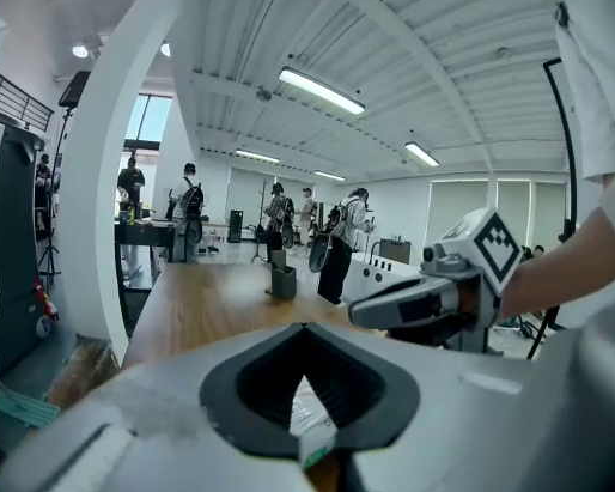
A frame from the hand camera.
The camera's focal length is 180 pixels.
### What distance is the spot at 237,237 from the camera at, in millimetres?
5167mm

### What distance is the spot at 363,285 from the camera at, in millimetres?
2314mm

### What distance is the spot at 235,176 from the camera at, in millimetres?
4796mm

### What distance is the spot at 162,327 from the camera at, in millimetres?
346mm

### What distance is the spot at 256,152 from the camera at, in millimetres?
4120mm

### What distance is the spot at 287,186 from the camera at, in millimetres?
4720mm

